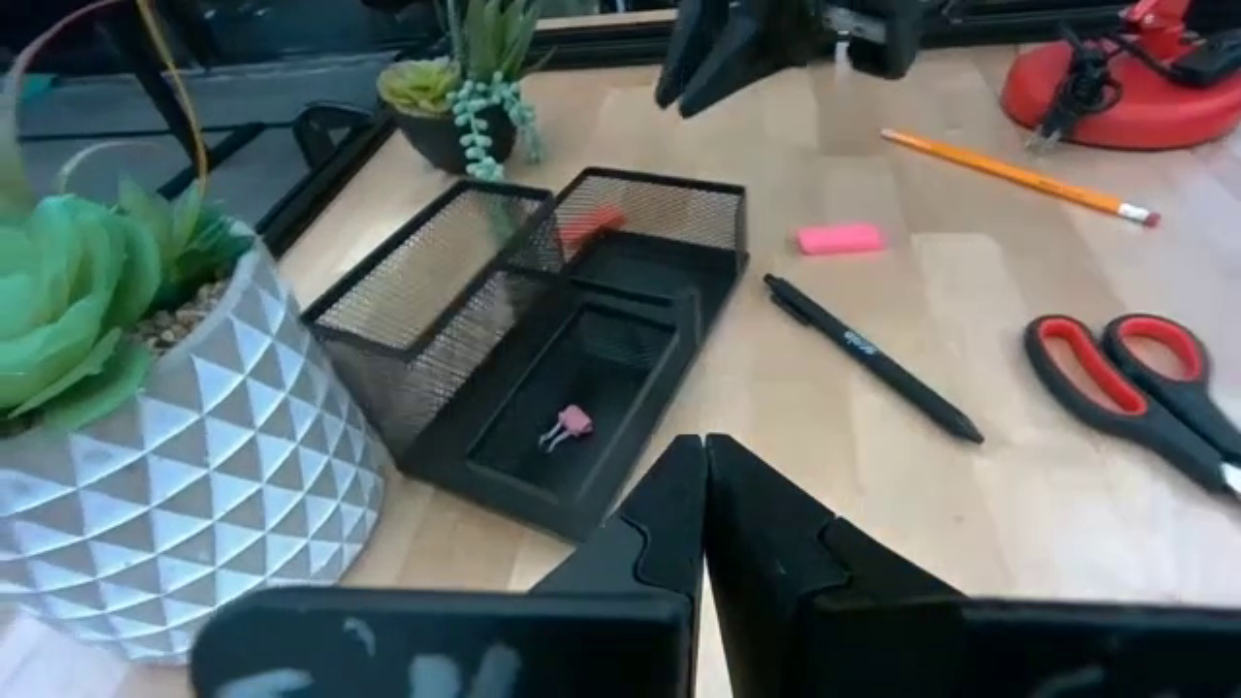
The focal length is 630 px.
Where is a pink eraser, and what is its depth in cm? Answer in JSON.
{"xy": [856, 235], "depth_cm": 37.9}
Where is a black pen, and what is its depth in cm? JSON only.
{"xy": [790, 299], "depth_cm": 34.3}
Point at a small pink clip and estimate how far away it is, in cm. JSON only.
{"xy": [574, 425], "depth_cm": 29.4}
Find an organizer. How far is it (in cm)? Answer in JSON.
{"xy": [532, 307], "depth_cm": 30.3}
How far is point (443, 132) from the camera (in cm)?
46.6
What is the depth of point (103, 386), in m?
0.162
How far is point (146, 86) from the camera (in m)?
2.303
